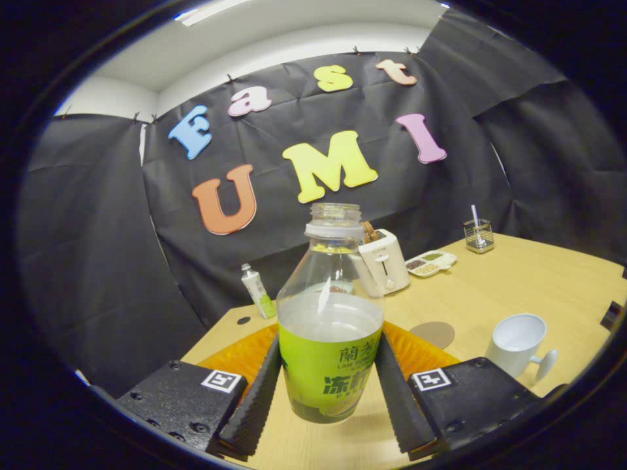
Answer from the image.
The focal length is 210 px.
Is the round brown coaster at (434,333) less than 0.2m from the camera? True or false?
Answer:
false
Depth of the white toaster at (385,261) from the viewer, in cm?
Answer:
Roughly 52.2cm from the viewpoint.
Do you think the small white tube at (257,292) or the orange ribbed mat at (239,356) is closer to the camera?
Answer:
The orange ribbed mat, by the look of it.
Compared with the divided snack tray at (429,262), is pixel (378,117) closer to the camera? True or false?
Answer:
false
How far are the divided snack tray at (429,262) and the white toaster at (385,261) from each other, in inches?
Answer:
Just about 9.1in.
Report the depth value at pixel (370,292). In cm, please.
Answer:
The depth is 10.5cm.
